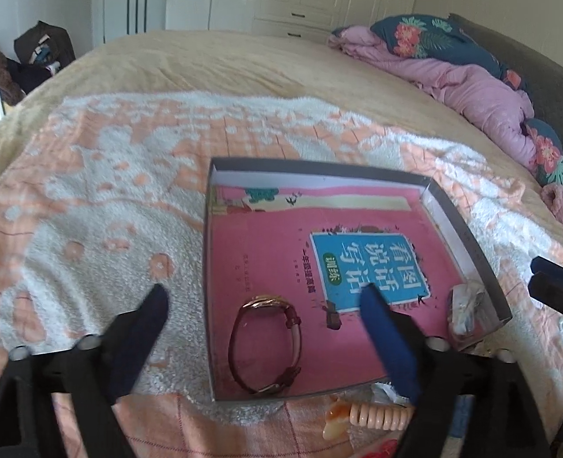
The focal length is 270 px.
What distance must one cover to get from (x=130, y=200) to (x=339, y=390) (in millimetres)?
258

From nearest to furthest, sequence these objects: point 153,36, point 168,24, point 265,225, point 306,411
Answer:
point 306,411
point 265,225
point 153,36
point 168,24

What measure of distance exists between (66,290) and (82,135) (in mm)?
259

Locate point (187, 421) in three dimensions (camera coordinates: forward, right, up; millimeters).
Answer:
(136, -58, -126)

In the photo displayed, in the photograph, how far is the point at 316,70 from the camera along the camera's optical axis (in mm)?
797

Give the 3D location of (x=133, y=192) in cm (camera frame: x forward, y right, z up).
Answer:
(26.1, -16.0, 3.9)

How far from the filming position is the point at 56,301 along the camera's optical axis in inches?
6.24

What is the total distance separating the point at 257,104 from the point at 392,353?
484 mm

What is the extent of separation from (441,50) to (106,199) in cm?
135.6

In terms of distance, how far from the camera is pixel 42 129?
30.2cm

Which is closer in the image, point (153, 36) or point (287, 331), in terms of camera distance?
point (287, 331)

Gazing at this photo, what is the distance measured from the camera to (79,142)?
292mm

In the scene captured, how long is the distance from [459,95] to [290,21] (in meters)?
1.812

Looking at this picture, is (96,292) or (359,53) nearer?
(96,292)

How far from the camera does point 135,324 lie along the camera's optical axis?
2.98 inches

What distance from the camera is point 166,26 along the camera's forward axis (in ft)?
5.748

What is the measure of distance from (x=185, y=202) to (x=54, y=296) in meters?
0.161

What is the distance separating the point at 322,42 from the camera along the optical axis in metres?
2.136

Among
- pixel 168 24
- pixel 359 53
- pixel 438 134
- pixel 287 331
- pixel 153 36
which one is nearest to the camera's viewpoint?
pixel 287 331

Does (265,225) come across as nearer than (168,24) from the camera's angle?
Yes

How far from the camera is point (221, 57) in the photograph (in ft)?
2.340

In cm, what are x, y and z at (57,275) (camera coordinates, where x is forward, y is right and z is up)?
(17.3, -19.2, -4.3)

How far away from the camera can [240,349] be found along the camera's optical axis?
0.179 metres
